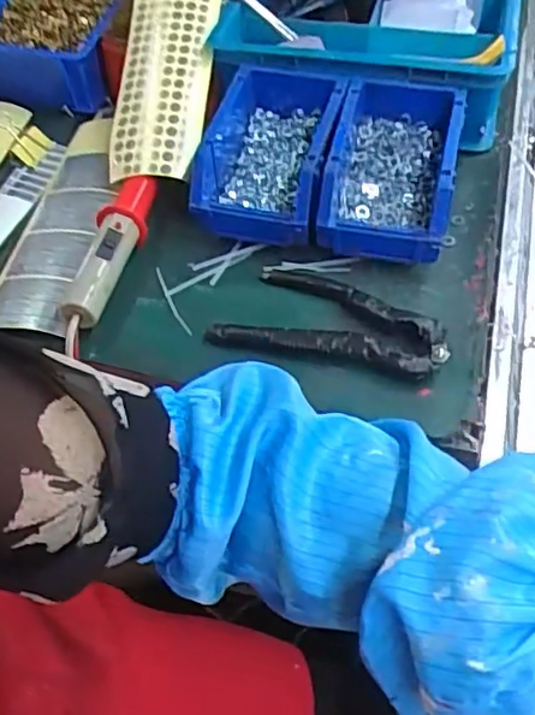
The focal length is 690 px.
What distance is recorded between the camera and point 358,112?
0.63 meters

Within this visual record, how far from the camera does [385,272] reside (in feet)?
1.88

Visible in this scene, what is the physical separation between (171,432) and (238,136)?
0.43 metres

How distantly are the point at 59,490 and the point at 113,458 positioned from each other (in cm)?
2.4

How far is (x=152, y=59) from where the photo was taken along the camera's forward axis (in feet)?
2.14

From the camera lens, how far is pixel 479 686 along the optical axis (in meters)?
0.20

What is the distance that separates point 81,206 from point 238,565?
0.42m

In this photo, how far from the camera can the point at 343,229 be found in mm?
563

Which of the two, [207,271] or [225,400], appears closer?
[225,400]

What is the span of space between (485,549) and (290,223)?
15.41 inches

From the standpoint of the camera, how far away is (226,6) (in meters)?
0.71

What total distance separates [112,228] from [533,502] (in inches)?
16.68

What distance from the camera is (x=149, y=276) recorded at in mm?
584

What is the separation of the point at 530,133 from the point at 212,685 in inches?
24.28

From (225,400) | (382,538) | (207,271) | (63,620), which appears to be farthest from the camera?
(207,271)

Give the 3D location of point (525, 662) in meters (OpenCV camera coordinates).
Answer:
(0.078, 0.092, 0.204)

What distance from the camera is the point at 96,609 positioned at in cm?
54.3

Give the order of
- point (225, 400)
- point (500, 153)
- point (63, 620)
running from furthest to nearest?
point (500, 153)
point (63, 620)
point (225, 400)

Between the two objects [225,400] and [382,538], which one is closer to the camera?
[382,538]

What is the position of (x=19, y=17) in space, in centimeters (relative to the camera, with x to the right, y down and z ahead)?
(-26.2, -35.9, 74.0)

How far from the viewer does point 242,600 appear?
873 mm

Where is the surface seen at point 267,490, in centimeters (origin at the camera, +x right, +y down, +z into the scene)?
(0.0, 5.4, 27.8)

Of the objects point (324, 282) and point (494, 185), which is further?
point (494, 185)
